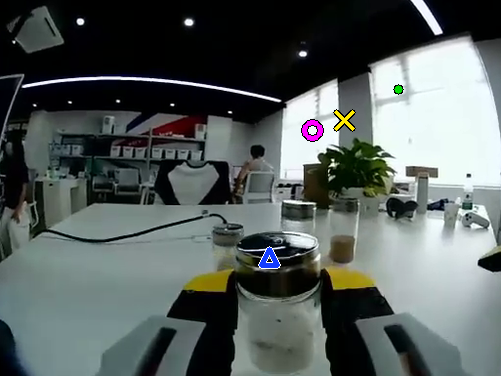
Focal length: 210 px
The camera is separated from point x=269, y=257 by 0.09 meters.
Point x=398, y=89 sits 1.87 meters from the camera.
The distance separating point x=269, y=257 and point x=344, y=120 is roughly 3.19 meters.
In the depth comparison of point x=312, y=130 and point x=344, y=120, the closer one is point x=344, y=120.
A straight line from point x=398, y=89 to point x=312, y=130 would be 1.79 meters long.
